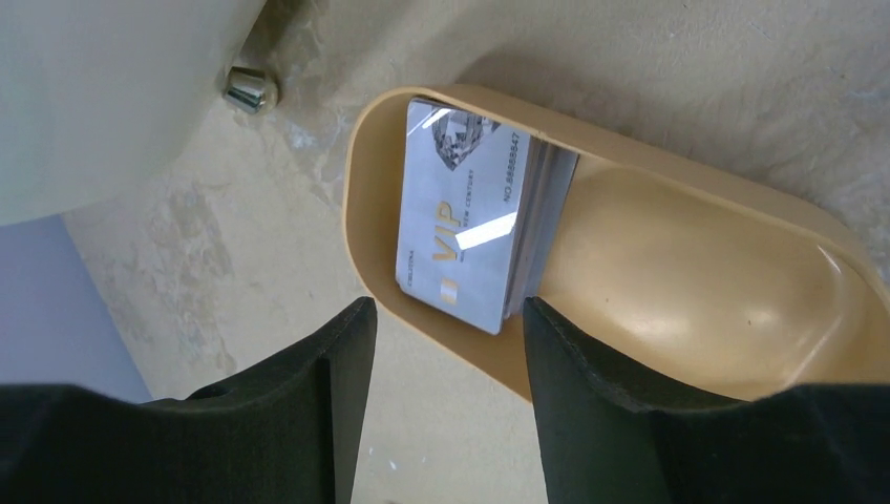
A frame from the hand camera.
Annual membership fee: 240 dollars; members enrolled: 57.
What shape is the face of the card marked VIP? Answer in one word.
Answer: Rectangular
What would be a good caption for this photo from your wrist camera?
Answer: A gripper hovers over a tan container holding a stack of VIP cards on a mottled surface.
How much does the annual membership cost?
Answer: The annual membership costs 240 dollars.
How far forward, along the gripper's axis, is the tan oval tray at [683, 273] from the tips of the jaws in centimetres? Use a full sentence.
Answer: The axial distance from the jaws to the tan oval tray at [683, 273] is 1.9 cm.
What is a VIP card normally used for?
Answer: It is normally used to show membership and get special access or benefits.
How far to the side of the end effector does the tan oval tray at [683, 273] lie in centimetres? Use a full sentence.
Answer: The off-center distance of the tan oval tray at [683, 273] from the gripper centerline is 8.6 cm right.
